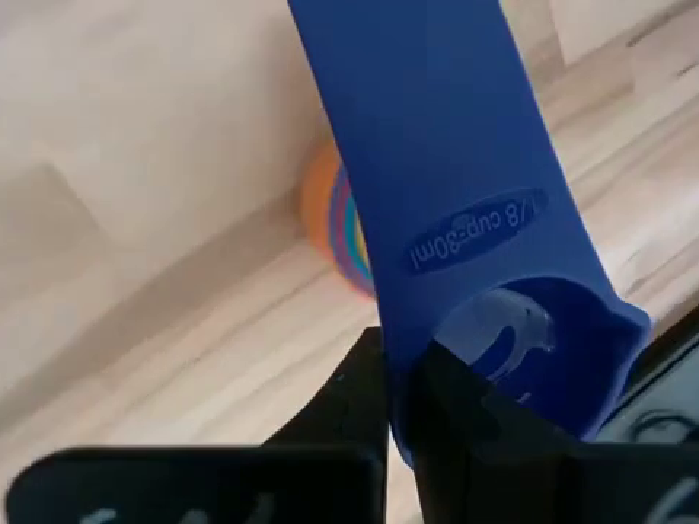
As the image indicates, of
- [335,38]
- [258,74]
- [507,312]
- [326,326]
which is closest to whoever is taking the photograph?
[335,38]

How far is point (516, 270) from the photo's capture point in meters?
0.094

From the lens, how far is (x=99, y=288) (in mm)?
224

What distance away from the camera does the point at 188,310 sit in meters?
0.243

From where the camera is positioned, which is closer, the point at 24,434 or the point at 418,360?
the point at 418,360

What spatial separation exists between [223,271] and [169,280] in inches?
1.04

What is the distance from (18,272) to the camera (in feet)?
0.684

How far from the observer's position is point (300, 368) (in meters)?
0.279

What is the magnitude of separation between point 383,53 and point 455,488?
7.5 centimetres

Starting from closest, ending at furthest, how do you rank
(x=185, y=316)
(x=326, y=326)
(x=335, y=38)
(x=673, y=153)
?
(x=335, y=38) < (x=185, y=316) < (x=326, y=326) < (x=673, y=153)

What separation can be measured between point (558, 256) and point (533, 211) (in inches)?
0.42

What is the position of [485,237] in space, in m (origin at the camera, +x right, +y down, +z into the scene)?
(0.027, -0.005, 0.093)

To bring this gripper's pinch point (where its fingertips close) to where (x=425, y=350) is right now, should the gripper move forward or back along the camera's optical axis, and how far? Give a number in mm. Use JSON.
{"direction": "back", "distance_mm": 18}

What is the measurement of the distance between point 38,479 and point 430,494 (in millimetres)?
64

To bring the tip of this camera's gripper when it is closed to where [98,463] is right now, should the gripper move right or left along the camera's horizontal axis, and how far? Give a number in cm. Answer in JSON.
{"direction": "left", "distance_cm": 2.9}

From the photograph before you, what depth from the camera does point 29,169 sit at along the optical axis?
19.9cm

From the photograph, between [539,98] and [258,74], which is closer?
[258,74]

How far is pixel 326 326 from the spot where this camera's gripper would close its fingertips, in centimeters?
17.1

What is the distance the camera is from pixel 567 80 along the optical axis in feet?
0.958

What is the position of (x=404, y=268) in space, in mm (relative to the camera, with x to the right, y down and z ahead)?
(10, 1, 91)

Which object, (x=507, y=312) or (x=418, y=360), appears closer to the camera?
(x=418, y=360)

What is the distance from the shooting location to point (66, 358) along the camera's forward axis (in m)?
0.227

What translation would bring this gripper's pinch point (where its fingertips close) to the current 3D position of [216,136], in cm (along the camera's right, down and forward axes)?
(-7.4, -7.8, 11.5)

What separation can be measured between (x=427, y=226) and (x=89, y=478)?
6.9 centimetres

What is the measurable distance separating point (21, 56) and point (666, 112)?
15.14 inches

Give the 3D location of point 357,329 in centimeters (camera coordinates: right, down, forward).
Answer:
(0.5, 4.1, 28.6)

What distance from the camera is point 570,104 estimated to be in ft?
0.978
